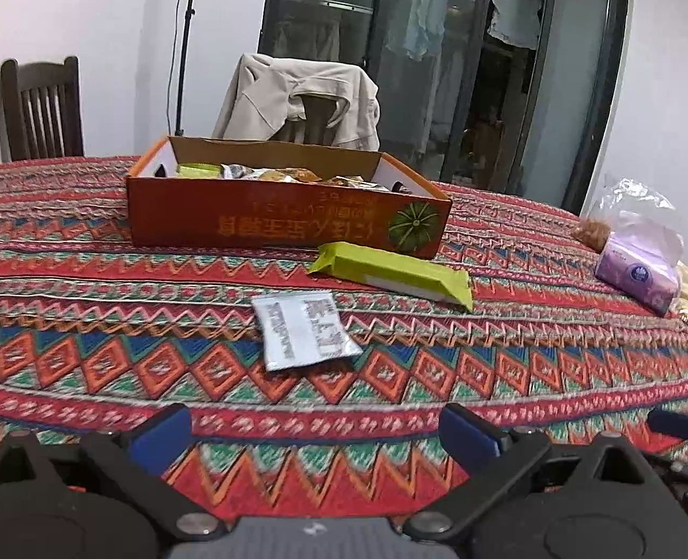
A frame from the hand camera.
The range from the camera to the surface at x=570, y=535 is five centimetres.
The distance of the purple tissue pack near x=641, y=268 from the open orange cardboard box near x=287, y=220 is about fifty centimetres.
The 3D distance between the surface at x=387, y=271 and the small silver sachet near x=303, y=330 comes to twelve centimetres.
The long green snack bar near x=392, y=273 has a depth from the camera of thirty-six centimetres.
